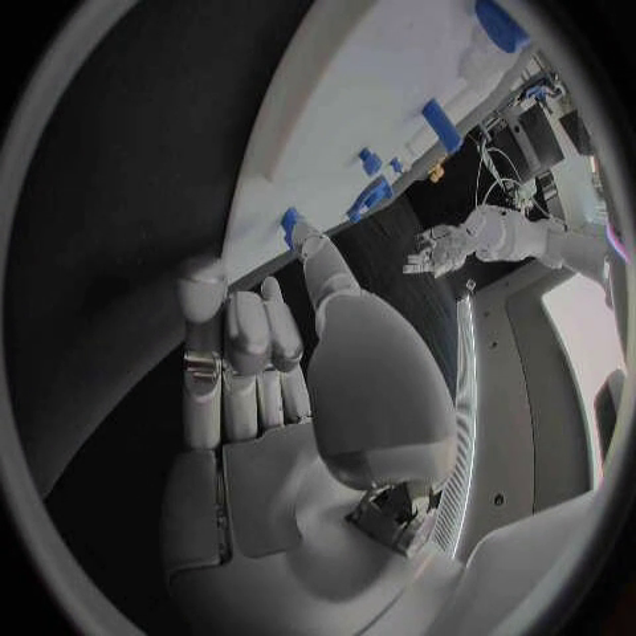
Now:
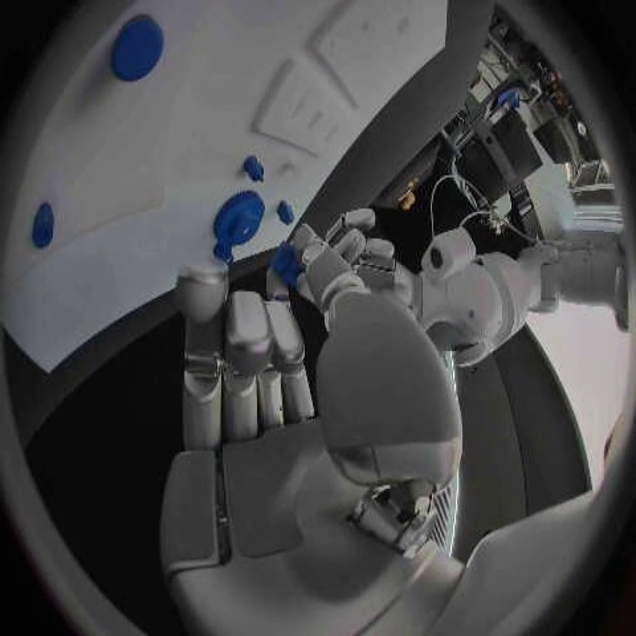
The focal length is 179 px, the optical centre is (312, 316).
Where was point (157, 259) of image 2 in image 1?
[328, 213]
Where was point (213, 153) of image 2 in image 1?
[386, 158]
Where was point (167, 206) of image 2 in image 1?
[356, 182]
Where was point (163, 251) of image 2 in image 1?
[333, 209]
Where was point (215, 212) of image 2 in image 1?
[362, 189]
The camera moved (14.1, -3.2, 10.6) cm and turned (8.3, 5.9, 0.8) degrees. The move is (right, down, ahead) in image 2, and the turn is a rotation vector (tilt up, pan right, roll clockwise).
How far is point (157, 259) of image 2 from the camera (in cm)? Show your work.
Same point in image 1: (328, 213)
Lens distortion: too large to triangulate
Estimated depth ≈ 12.6 cm
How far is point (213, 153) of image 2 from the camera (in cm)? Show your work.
Same point in image 1: (386, 158)
Lens distortion: too large to triangulate
Estimated depth ≈ 9.9 cm
